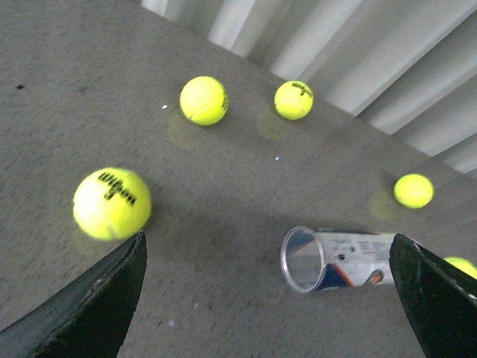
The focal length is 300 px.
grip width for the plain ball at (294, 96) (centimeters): 7
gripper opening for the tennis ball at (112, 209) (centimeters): 7
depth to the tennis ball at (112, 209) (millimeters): 256
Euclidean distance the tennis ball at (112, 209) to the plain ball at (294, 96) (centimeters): 37
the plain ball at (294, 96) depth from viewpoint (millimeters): 516
